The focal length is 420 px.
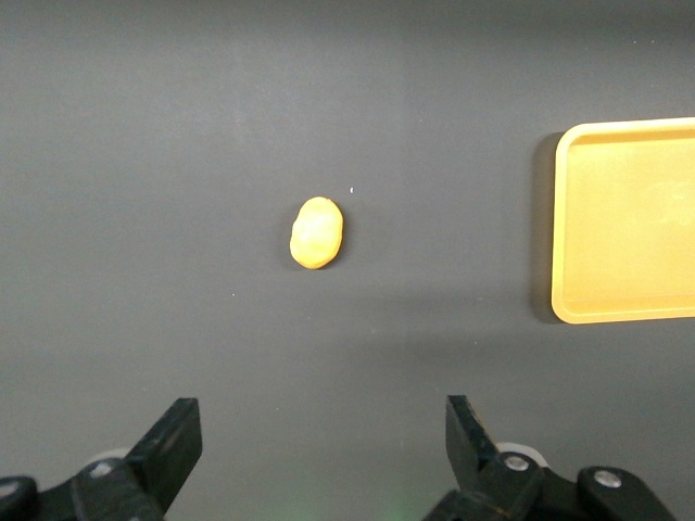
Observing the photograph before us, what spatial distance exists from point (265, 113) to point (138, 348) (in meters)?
0.375

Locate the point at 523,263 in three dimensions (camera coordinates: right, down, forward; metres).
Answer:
(0.240, -0.003, 0.582)

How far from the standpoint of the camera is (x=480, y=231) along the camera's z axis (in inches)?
22.60

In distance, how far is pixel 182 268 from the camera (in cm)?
57.9

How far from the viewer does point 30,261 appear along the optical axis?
574mm

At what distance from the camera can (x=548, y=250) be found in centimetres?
57.9

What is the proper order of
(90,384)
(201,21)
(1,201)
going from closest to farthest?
1. (201,21)
2. (1,201)
3. (90,384)

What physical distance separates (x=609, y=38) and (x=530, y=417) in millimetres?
528

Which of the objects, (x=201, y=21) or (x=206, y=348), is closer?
(x=201, y=21)

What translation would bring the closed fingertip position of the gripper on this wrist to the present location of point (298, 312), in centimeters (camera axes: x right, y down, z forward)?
(-6.4, 0.4, 42.8)

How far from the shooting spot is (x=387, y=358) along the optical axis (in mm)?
606

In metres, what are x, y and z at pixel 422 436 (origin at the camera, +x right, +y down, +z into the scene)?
(0.108, 0.257, 0.628)

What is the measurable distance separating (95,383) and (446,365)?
512 mm

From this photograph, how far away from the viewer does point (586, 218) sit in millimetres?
566

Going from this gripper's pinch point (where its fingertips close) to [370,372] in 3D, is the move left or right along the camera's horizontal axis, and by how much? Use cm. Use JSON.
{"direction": "right", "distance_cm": 3.9}

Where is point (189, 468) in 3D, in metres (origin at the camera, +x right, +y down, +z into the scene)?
(-0.054, 0.068, 0.139)

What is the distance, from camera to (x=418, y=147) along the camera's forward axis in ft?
1.816

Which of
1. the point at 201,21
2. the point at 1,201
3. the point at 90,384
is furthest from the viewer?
the point at 90,384

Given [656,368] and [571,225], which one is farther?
[656,368]

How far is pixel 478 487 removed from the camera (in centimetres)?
9.6

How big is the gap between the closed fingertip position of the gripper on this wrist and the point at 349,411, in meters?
0.481

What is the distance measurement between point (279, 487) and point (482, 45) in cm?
68.9

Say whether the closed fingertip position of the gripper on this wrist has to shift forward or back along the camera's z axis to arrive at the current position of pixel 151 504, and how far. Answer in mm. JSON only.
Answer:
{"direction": "back", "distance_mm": 79}

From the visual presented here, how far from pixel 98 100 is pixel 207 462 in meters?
0.532

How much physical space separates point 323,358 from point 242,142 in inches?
12.47

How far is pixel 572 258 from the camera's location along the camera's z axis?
575 mm

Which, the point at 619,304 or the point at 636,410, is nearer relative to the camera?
the point at 619,304
